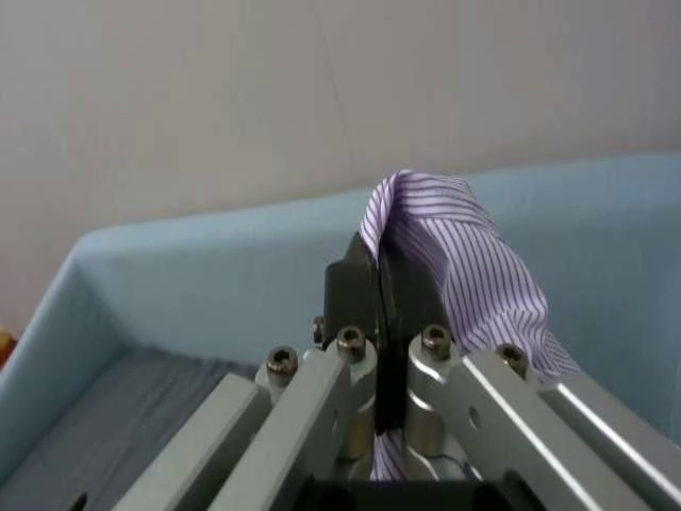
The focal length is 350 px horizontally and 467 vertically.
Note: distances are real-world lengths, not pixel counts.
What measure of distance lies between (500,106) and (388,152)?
0.671 feet

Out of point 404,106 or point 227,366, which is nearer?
point 404,106

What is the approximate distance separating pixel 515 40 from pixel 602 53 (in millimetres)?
121

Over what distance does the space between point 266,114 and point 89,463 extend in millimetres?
874

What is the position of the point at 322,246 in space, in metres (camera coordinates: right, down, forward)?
(-0.032, -0.019, 0.762)

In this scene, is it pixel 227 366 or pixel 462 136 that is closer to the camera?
pixel 462 136

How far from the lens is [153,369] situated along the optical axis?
117.4 cm

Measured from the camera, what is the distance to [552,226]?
54.6cm

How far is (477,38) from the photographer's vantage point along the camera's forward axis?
541 millimetres

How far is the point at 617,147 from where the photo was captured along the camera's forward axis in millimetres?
554

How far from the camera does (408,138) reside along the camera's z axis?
656 mm

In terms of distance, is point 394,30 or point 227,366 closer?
point 394,30

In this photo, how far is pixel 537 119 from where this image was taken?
565mm

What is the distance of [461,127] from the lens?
0.612 metres

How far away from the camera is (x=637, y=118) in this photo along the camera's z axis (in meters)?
0.529

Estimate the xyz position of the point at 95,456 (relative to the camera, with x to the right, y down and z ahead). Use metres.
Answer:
(-0.680, 0.417, 0.961)

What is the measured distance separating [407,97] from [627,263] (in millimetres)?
400

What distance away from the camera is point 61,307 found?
1120 mm

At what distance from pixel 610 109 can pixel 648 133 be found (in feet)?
0.222

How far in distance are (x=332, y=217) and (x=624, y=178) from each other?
490 mm

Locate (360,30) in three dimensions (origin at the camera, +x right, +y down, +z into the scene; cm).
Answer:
(3.9, -29.5, 59.6)
